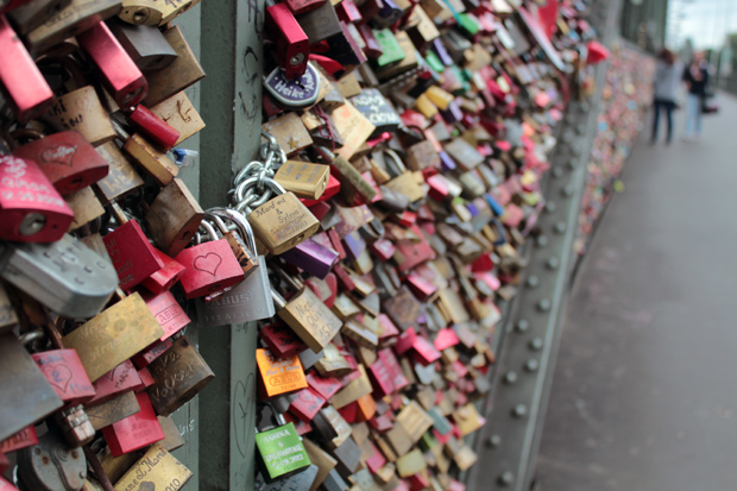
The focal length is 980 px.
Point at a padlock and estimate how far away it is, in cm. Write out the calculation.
Position in the image: (114, 335)
Endpoints: (80, 357), (152, 314)
Apparent size = sqrt((152 - 80)**2 + (357 - 314)**2) = 84 px
Actual size ~ 5.1 cm
Distance = focal length * actual size / apparent size = 980 * 5.1 / 84 = 59.5 cm
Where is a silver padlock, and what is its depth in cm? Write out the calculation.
Position in the image: (245, 291)
Endpoints: (235, 322), (247, 220)
Apparent size = sqrt((247 - 235)**2 + (322 - 220)**2) = 103 px
Actual size ~ 7.2 cm
Distance = focal length * actual size / apparent size = 980 * 7.2 / 103 = 68.5 cm
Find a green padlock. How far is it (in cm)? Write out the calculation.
Position in the image: (281, 451)
Endpoints: (276, 415), (284, 477)
Apparent size = sqrt((284 - 276)**2 + (477 - 415)**2) = 63 px
Actual size ~ 5.0 cm
Distance = focal length * actual size / apparent size = 980 * 5.0 / 63 = 77.8 cm
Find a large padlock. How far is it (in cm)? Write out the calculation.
Position in the image: (63, 158)
Endpoints: (11, 134), (104, 176)
Apparent size = sqrt((104 - 11)**2 + (176 - 134)**2) = 102 px
Actual size ~ 5.6 cm
Distance = focal length * actual size / apparent size = 980 * 5.6 / 102 = 53.8 cm
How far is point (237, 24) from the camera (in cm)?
70.6
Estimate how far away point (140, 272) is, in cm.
60.9
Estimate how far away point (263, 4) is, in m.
0.728
